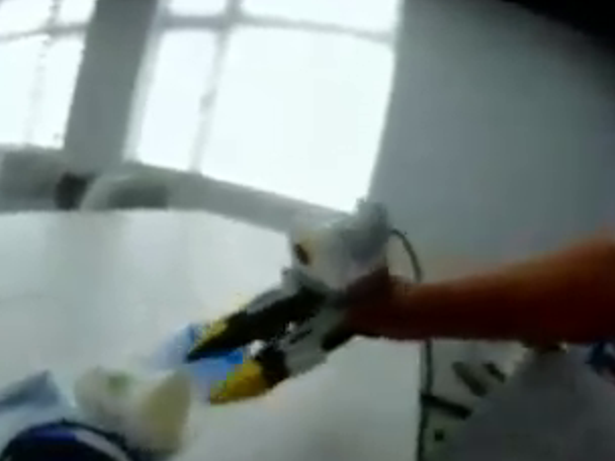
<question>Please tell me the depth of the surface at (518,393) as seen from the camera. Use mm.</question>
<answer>369 mm</answer>
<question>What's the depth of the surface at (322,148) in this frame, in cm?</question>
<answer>267.6 cm</answer>
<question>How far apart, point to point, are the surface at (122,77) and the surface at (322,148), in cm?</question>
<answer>162.9 cm</answer>
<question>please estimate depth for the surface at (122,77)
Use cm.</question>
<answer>295.6 cm</answer>
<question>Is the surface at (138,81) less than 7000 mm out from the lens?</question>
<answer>yes</answer>
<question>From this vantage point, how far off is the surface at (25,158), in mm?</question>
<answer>2320 mm</answer>
